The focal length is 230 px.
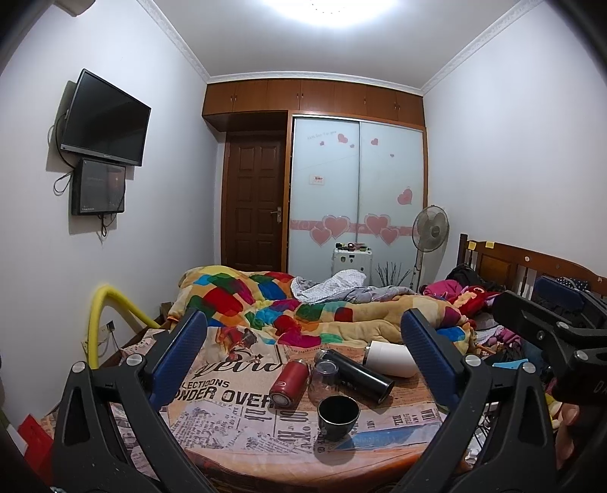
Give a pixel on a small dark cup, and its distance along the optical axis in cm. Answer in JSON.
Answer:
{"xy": [338, 416], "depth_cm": 35.1}

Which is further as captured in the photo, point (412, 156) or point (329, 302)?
point (412, 156)

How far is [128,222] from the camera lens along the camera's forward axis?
127.9 centimetres

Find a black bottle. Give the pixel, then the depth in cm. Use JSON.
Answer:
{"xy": [356, 376], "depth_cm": 45.7}

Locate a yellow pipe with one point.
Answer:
(94, 328)

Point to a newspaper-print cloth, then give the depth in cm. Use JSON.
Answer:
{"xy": [228, 394], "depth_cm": 43.9}

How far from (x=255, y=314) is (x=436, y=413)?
2.850 feet

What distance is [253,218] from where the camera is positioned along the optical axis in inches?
119.91

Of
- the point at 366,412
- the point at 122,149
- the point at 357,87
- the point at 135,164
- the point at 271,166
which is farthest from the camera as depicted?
the point at 271,166

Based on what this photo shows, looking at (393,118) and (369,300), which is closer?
(369,300)

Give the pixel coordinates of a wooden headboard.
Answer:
(531,266)

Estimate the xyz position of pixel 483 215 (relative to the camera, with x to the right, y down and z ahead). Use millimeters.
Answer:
(1362, -216, 1382)

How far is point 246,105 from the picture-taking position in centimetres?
222.1

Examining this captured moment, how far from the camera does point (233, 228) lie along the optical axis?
3.068 m

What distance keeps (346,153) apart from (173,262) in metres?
2.069

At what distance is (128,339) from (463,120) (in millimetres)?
3208

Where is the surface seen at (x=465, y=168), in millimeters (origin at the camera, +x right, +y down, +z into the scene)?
(1385, -653, 1584)

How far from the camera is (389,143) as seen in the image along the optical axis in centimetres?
228.6

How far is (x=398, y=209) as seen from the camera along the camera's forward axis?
93.67 inches

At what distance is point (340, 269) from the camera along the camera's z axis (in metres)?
2.136

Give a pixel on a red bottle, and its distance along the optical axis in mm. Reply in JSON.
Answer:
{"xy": [287, 384], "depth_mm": 428}

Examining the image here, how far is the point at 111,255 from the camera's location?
110.0 cm

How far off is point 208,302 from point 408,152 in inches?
96.54
